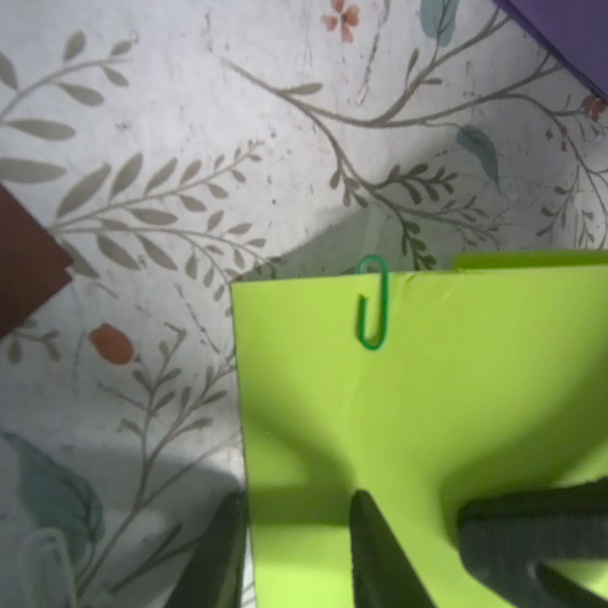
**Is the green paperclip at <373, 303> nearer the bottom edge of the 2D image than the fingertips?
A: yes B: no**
B

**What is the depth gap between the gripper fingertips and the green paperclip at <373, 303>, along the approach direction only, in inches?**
0.9 in

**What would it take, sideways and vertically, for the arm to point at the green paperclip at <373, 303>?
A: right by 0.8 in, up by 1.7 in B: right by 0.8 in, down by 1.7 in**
A

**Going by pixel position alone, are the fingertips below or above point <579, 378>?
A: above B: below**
B

